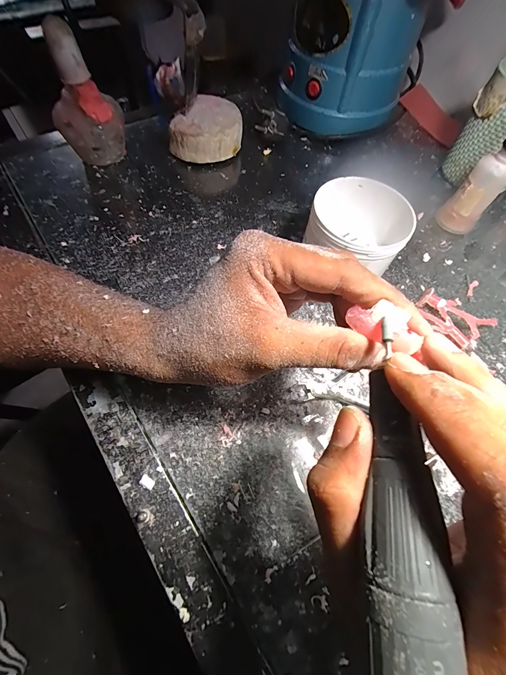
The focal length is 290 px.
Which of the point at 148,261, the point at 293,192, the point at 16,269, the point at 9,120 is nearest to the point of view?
the point at 16,269

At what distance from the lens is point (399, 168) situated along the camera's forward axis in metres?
0.410

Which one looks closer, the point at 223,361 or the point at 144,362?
the point at 223,361

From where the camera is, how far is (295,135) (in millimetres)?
425

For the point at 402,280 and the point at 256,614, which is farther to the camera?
the point at 402,280

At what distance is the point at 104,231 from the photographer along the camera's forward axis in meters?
0.319

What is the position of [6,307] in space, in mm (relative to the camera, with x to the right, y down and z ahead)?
(-167, -20, 198)

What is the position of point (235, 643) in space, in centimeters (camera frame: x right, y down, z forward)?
(-1.1, 18.3, 17.3)

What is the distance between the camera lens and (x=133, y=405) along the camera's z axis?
9.28 inches

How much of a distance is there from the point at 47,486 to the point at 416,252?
538 millimetres

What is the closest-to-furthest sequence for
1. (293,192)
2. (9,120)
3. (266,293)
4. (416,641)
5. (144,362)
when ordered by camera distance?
(416,641), (266,293), (144,362), (293,192), (9,120)

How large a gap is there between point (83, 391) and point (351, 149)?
452 millimetres

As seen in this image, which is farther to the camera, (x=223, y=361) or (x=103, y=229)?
(x=103, y=229)

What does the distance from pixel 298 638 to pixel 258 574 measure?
4.0 centimetres

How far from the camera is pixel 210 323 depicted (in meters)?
0.148

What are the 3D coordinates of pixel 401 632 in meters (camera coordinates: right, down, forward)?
(0.040, 0.080, 0.079)

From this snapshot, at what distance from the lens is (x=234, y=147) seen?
0.376 m

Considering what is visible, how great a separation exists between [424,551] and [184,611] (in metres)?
0.168

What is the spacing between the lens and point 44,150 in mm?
390

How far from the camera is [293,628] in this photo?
179mm

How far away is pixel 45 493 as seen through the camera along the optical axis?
376mm

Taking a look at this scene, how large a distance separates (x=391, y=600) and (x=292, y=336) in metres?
0.096

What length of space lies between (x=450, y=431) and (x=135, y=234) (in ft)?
1.056
